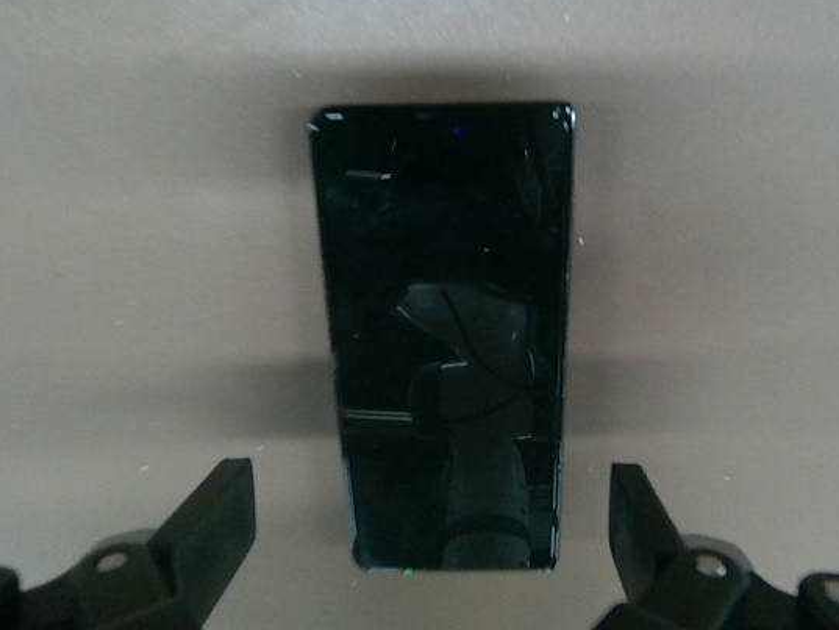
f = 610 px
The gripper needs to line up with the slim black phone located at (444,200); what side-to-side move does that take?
Right by 2 millimetres.

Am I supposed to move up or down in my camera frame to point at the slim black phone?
Up.

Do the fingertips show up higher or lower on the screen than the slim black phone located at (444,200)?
Lower.

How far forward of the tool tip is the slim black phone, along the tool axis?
Approximately 7 millimetres.

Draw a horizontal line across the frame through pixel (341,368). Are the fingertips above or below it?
Below.

